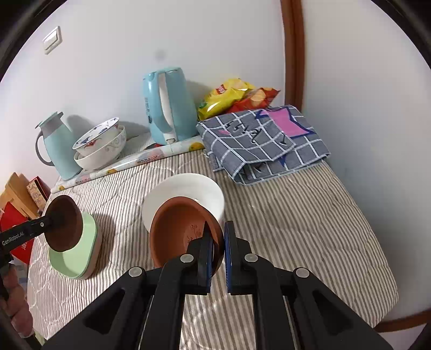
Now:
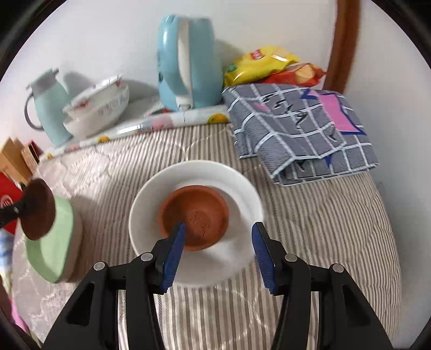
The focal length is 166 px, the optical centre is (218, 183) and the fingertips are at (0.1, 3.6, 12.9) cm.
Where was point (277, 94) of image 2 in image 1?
[235, 120]
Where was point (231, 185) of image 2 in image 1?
[207, 190]
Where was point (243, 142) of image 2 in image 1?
[214, 160]
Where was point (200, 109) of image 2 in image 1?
[182, 141]
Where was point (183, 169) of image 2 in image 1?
[172, 182]
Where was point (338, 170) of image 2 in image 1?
[292, 166]
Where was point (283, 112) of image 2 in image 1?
[241, 132]
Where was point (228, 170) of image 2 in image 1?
[204, 179]
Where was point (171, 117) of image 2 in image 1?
[161, 150]
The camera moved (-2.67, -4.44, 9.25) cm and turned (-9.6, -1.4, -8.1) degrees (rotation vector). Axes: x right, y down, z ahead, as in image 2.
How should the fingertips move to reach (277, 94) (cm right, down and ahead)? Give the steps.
In image 1: (235, 120)
Lens distortion: too large to triangulate
Estimated depth: about 23.9 cm
Right of the camera: about 9.9 cm
Down from the camera: about -15.1 cm
From the fingertips = (right, down, depth) - fingertips = (9.9, -15.1, 23.9) - (0.1, 3.6, 12.9) = (9.8, -18.7, 11.0) cm
Between the fingers? no
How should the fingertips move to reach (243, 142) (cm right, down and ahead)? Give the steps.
In image 1: (214, 160)
Lens distortion: small
With the camera's turn undone = (214, 160) rotated by (9.6, 1.4, 8.1) degrees = (223, 131)
Disparity in x = 223 - 243 = -20 px
Pixels from centre = 223 - 218 = 5 px
Depth = (focal length * move right - pixels from centre * move ahead) / disparity = (166 * (-2.67) - 5 * 9.25) / (-20) = (-443.22 - 46.25) / (-20) = -489.47 / (-20) = 24.5 cm
Right of the camera: about 3.8 cm
Down from the camera: about -6.2 cm
From the fingertips = (right, down, depth) - fingertips = (3.8, -6.2, 24.5) - (0.1, 3.6, 12.9) = (3.7, -9.8, 11.6) cm
Between the fingers? no
